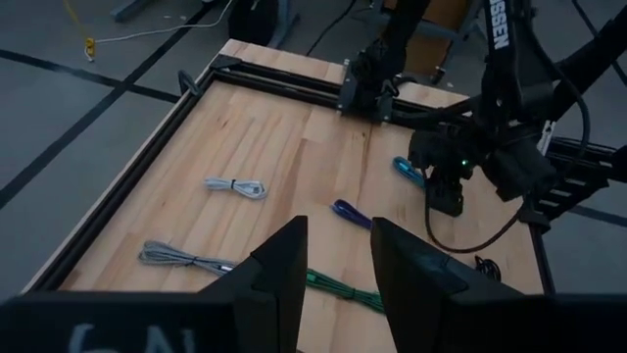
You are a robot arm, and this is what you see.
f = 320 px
(1) How far back from the lens is pixel (73, 212)?
Solution: 55.3 inches.
(2) Need depth of pixel (267, 50) from the camera.
Solution: 34.0 inches.
(3) Guess how far pixel (191, 46) is from the lens.
Solution: 90.8 inches.
(4) is the camera less than 1 inch away from pixel (430, 277)
Solution: Nope.
